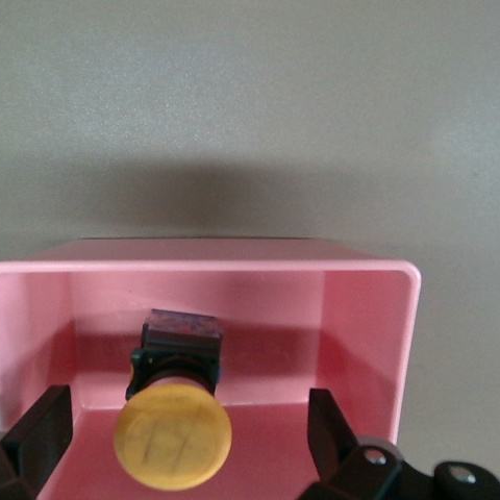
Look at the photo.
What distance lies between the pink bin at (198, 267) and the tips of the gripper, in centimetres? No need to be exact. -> The pink bin at (198, 267) is located 6 cm from the end effector's fingertips.
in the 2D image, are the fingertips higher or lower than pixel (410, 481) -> In the 2D image, the fingertips appear higher than pixel (410, 481).
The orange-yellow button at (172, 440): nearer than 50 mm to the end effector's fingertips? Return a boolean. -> True
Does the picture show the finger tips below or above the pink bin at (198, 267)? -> The finger tips appear below the pink bin at (198, 267) in the picture.
